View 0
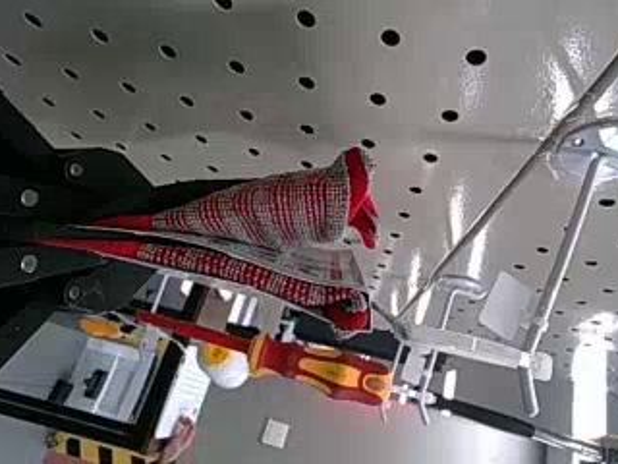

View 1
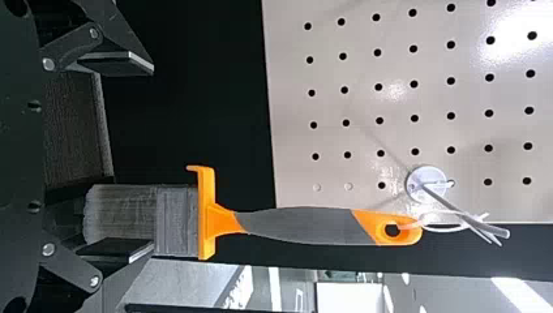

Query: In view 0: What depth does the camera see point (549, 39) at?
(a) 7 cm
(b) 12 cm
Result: (b) 12 cm
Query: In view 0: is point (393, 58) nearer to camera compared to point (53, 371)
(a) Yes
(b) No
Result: (a) Yes
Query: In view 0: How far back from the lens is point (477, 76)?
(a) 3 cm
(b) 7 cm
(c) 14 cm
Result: (c) 14 cm
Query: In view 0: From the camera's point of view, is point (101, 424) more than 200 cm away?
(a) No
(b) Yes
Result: (a) No
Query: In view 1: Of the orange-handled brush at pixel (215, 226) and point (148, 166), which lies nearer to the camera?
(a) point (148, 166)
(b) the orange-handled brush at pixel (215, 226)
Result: (b) the orange-handled brush at pixel (215, 226)
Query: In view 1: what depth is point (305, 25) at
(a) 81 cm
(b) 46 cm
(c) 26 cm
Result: (c) 26 cm
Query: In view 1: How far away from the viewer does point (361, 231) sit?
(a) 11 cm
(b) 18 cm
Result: (b) 18 cm
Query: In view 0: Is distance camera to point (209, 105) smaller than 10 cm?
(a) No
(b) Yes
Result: (a) No
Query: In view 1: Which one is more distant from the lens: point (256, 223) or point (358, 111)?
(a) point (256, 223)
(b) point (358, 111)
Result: (b) point (358, 111)
